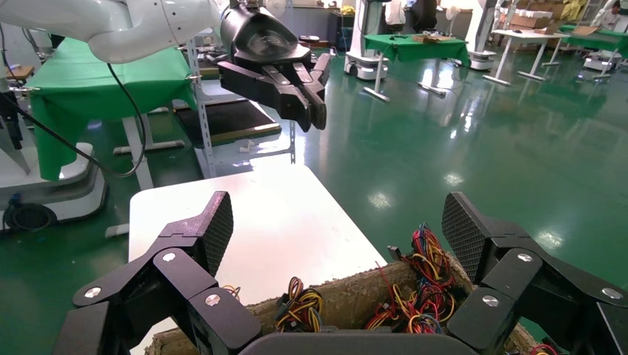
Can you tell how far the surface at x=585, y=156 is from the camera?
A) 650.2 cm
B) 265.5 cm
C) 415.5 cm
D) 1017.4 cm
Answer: B) 265.5 cm
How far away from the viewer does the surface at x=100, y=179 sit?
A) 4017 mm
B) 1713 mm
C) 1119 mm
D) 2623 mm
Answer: B) 1713 mm
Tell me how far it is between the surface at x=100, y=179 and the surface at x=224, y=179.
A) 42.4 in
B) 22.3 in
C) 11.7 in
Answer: A) 42.4 in
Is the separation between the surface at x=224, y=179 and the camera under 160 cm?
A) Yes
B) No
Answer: A) Yes
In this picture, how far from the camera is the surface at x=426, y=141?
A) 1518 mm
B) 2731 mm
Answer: B) 2731 mm
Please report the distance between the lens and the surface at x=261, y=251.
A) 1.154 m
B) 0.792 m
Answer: B) 0.792 m
